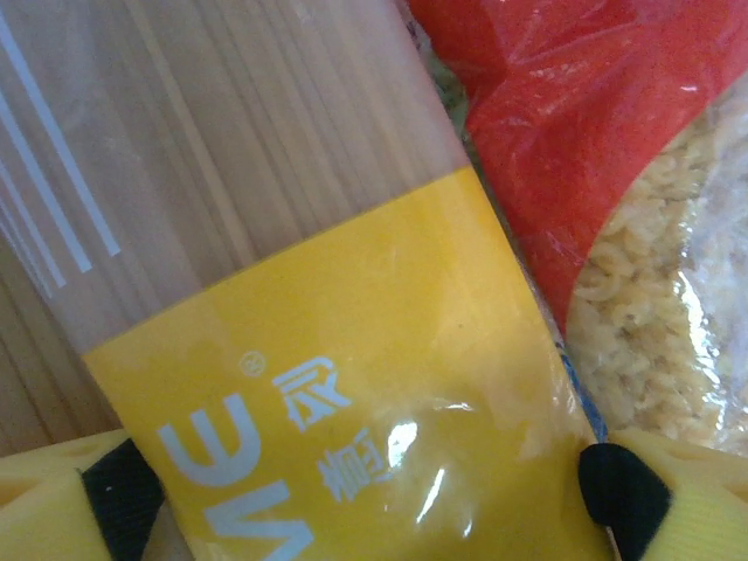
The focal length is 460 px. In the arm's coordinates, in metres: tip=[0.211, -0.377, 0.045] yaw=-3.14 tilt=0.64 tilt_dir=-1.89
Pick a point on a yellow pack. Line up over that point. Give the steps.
Yellow pack: pixel (362, 397)
Going straight down, the gripper lands at: (379, 423)
Error right in the picture ≈ -0.008 m
Error up in the picture ≈ 0.009 m
Picture right, in the arm's axes = (cos(yaw), sin(yaw)) = (cos(-3.14), sin(-3.14)) = (-1.000, -0.002)
Picture up, in the arm's axes = (-sin(yaw), cos(yaw)) = (0.002, -1.000)
Move = error right × picture right + error up × picture up = -0.008 × (-1.000, -0.002) + 0.009 × (0.002, -1.000) = (0.008, -0.009) m
New position = tip + move = (0.211, -0.377) + (0.008, -0.009) = (0.219, -0.386) m
Distance to move = √(0.008² + (-0.009)²) = 0.012 m
Lined up before the move (within 0.02 m)? 0.012 < 0.02, so yes
